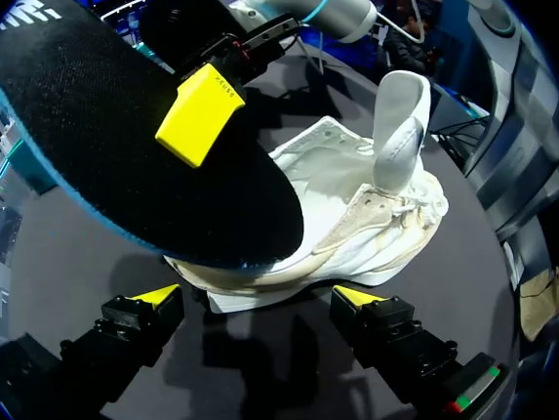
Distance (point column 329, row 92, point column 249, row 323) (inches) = 17.9
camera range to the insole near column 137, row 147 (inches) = 2.0
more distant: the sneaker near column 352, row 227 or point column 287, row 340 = point column 287, row 340
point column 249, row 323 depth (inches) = 6.3
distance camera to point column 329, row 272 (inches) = 4.9
